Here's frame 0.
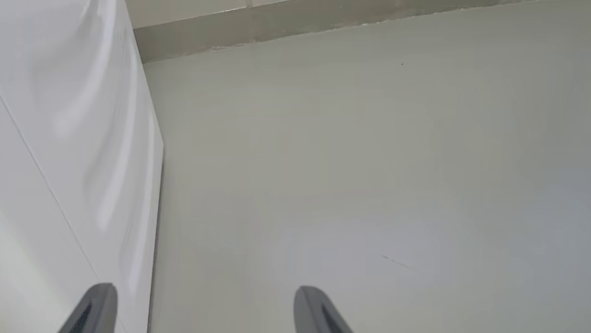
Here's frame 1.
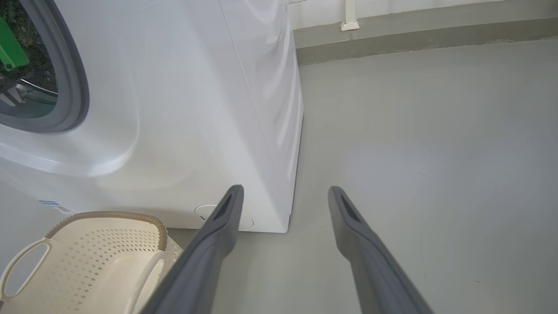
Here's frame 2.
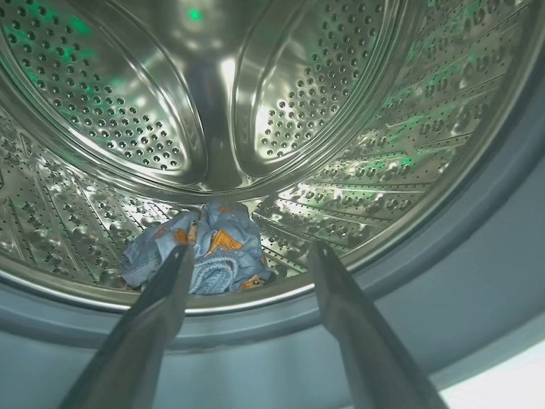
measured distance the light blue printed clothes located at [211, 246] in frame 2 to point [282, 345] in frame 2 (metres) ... 0.111
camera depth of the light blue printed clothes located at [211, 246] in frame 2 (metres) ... 0.265
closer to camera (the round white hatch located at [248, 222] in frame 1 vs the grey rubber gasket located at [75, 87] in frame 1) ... grey rubber gasket
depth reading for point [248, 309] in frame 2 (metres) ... 0.215
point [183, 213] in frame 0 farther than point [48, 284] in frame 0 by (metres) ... 0.329
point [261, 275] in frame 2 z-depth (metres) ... 0.262
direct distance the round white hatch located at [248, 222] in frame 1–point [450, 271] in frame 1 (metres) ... 0.323
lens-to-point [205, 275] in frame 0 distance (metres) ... 0.490
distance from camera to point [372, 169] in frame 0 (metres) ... 0.615
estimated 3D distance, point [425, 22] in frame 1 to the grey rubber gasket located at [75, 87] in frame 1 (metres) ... 1.009
